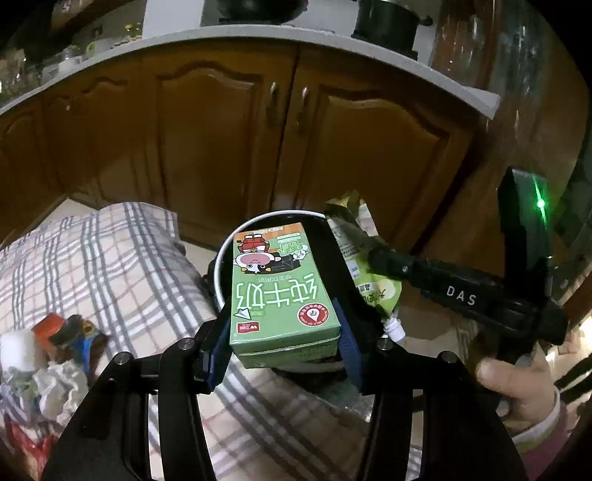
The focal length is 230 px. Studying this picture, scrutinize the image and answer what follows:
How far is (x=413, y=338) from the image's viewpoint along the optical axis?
74.2 centimetres

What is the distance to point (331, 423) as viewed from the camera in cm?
15.0

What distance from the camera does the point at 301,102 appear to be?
44.2 centimetres

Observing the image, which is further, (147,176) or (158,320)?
(147,176)

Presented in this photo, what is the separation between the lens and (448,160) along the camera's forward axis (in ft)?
1.408

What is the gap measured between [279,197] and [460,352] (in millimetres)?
1011

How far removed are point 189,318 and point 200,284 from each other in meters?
0.056

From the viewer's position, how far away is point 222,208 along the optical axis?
70.6 cm

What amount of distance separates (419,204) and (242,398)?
59.8 cm

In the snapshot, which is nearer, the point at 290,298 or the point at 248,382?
the point at 290,298

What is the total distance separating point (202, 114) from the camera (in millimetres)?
503

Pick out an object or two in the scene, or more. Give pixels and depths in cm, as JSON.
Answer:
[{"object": "green rectangular milk carton", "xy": [279, 285], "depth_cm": 10.6}]

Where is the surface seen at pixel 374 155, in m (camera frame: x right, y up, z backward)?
(0.214, 0.211, -0.488)

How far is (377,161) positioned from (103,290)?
0.580 m

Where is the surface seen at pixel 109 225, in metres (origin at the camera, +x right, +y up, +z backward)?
(-0.248, 0.026, -0.254)

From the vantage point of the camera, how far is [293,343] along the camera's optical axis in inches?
3.47

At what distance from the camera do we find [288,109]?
461 millimetres

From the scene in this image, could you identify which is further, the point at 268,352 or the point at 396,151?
the point at 396,151
